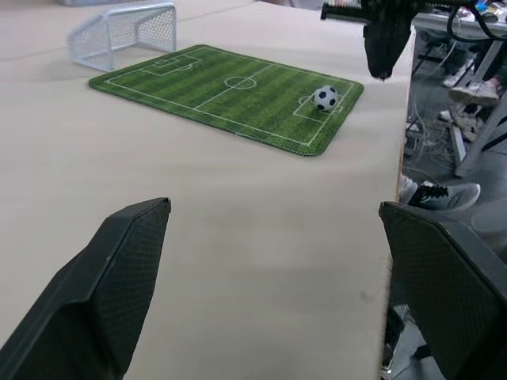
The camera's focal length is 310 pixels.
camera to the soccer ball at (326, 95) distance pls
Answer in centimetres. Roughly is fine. Approximately 28 cm.
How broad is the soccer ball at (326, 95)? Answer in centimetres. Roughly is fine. Approximately 2 cm.
